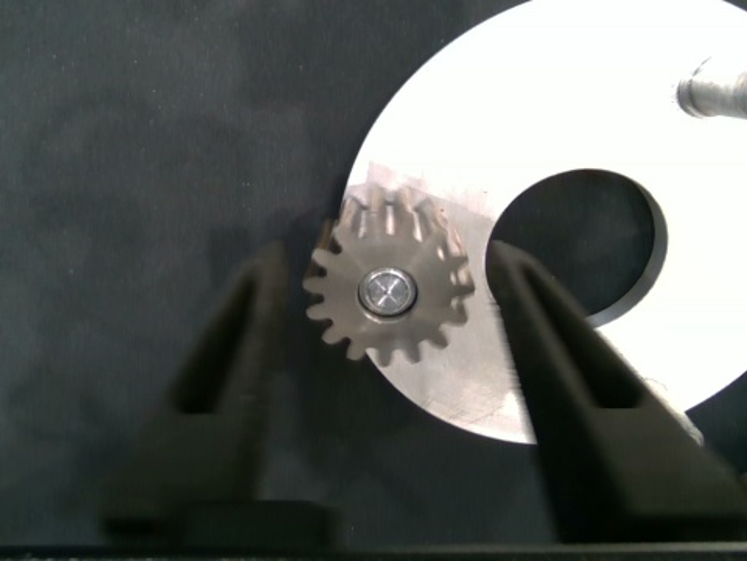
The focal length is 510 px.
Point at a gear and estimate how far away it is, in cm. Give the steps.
Position in the image: (389, 292)
Opposite edges: (349, 355), (434, 210)
Apparent size = √((434 − 349)² + (355 − 210)²) = 168 px
Physical size ≈ 4.1 cm
Distance from the camera = focal length × physical size / apparent size = 510 × 4.1 / 168 = 12.4 cm
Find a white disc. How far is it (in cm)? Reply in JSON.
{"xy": [705, 203], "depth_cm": 14.0}
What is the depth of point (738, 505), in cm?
6.3
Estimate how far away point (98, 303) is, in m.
0.176
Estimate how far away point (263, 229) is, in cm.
16.0
